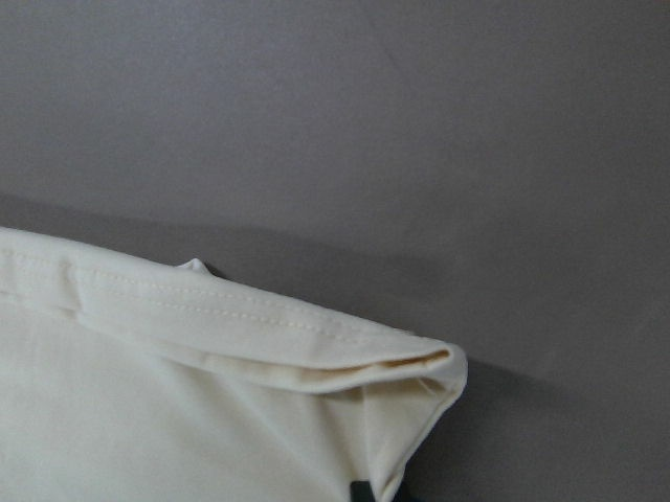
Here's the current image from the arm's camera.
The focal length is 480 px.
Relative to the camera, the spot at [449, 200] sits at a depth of 16.9 centimeters.
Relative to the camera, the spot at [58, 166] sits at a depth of 20.8 centimeters.
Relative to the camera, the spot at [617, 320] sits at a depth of 16.0 centimeters.
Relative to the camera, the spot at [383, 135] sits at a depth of 17.3 centimeters.
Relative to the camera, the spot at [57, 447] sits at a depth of 20.4 centimeters.
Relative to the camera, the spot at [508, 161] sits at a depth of 16.4 centimeters.
